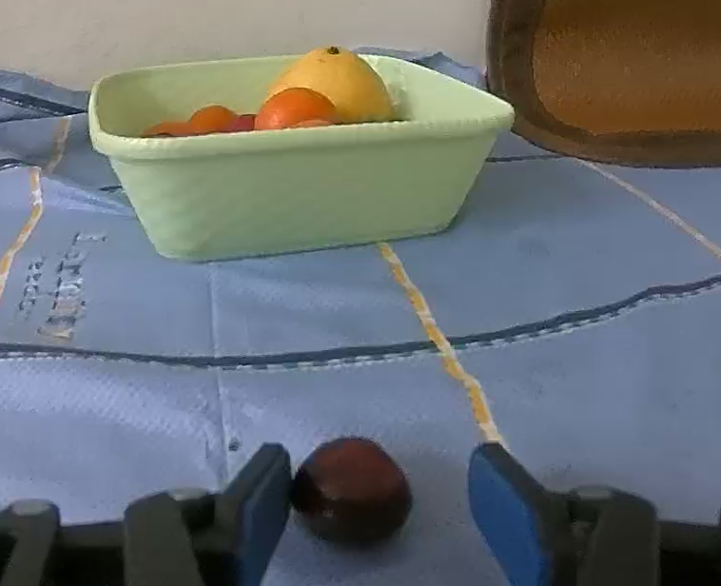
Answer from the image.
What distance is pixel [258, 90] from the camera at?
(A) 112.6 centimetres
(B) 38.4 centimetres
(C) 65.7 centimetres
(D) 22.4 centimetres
B
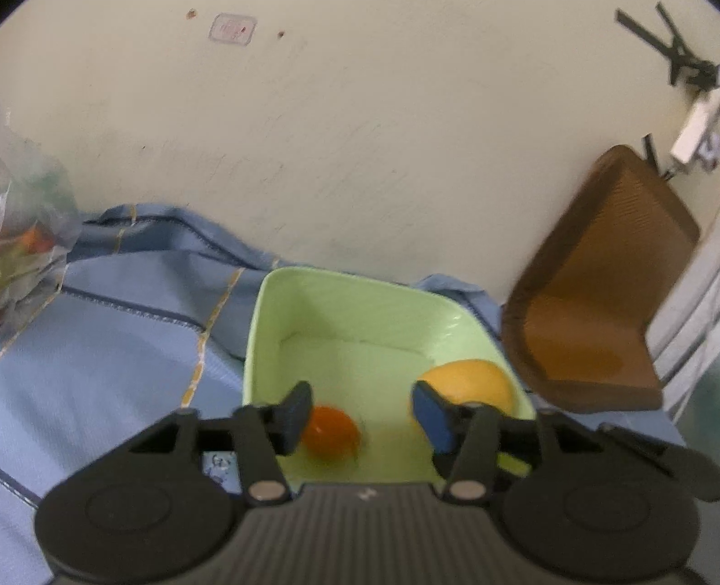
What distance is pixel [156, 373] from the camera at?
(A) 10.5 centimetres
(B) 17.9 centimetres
B
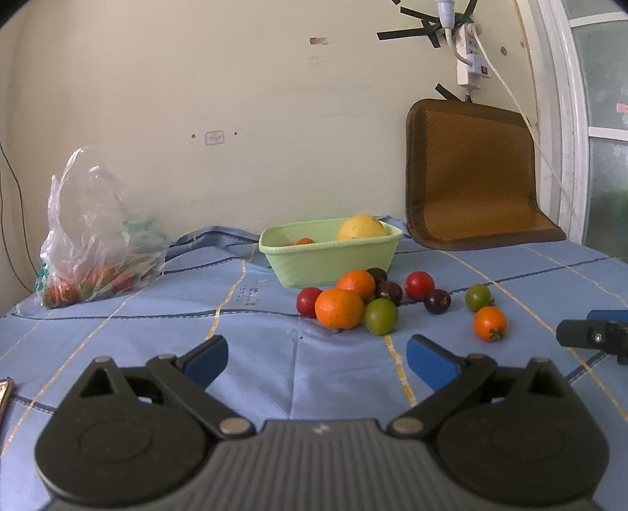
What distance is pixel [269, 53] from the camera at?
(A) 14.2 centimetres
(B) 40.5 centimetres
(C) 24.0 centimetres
B
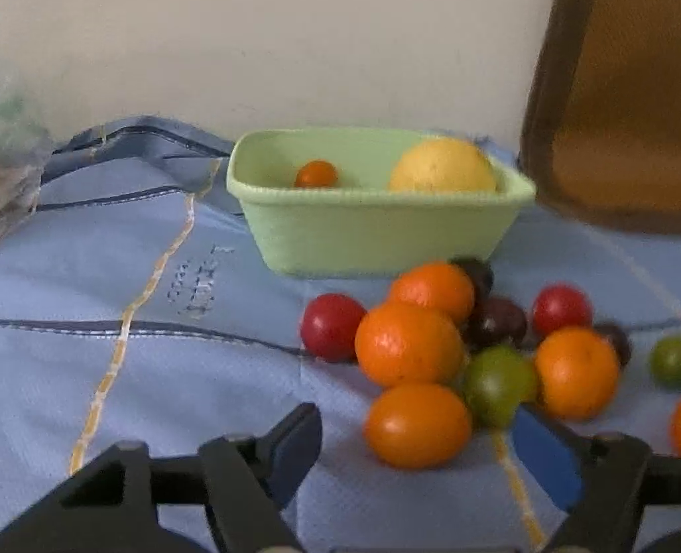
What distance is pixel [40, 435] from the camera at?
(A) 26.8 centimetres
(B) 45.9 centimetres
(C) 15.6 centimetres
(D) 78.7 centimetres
C
